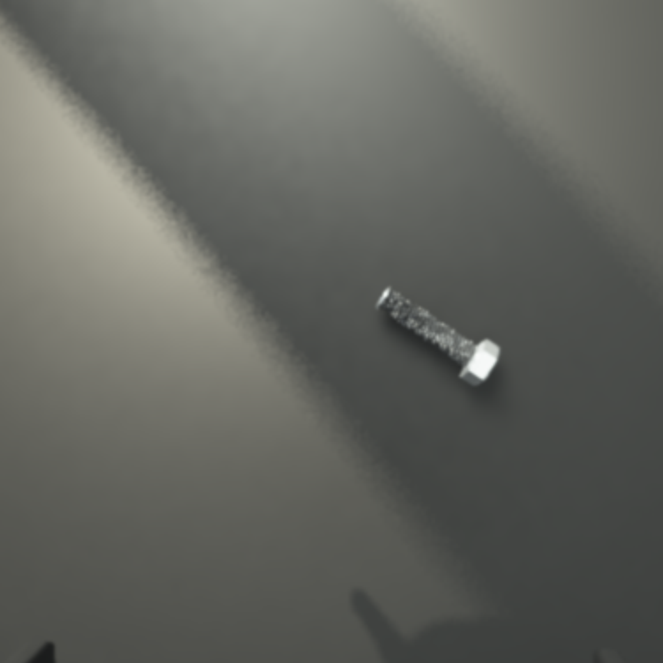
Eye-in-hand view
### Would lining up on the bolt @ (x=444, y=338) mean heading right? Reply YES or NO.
YES

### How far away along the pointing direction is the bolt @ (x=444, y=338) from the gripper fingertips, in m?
~0.091 m

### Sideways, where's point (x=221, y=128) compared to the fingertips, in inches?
left 1.7 in

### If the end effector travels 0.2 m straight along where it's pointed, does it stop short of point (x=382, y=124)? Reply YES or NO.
NO

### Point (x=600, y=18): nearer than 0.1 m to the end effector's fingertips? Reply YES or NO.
NO

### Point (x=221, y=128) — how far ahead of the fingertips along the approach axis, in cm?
~10.1 cm

